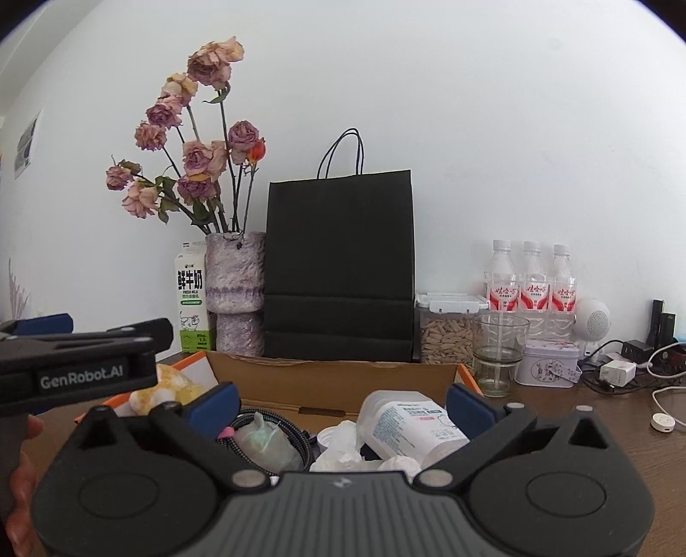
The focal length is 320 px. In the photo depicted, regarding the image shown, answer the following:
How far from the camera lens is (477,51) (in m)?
0.460

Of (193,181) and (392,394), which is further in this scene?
(193,181)

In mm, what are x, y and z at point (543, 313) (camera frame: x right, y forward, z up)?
(352, 484, -7)

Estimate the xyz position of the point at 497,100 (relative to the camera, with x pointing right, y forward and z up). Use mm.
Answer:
(302, 477, 413)

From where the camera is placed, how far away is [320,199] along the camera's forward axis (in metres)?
0.500

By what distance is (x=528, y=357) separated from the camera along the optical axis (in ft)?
1.407

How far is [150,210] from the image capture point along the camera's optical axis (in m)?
0.497

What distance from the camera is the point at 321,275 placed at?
20.11 inches

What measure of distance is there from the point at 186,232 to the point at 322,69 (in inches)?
19.42

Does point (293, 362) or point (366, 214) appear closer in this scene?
point (293, 362)

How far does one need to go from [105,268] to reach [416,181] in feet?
3.033

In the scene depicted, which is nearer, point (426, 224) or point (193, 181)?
point (193, 181)

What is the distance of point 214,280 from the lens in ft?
1.794

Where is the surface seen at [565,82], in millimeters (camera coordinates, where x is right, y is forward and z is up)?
(475, 422, 488)

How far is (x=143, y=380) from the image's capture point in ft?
0.336

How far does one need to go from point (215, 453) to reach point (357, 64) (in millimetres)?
723

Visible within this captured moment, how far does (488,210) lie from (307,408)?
1.502 ft

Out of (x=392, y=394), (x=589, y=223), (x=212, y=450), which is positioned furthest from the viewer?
(x=589, y=223)

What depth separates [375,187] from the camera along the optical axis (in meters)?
0.467

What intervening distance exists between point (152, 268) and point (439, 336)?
719 millimetres

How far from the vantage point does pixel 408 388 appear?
0.356 meters

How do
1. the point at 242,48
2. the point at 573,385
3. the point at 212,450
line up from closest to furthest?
the point at 212,450 → the point at 242,48 → the point at 573,385

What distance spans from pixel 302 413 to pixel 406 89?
2.003ft
